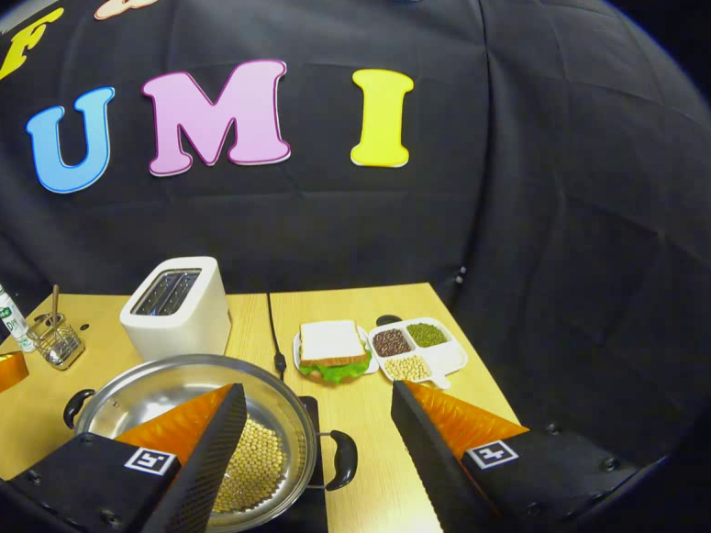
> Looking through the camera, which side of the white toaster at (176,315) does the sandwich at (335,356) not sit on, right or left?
left
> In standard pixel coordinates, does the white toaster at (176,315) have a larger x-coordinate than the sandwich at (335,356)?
no
